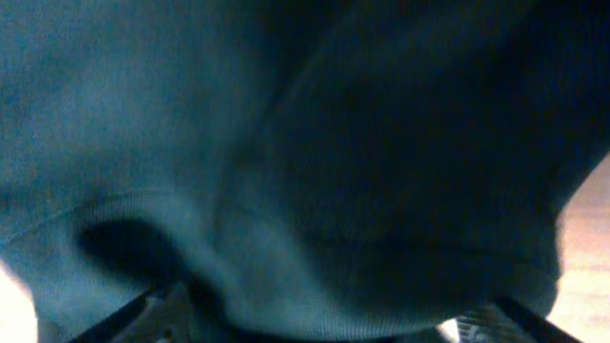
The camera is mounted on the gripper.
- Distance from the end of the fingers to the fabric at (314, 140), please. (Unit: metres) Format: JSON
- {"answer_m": 0.043}
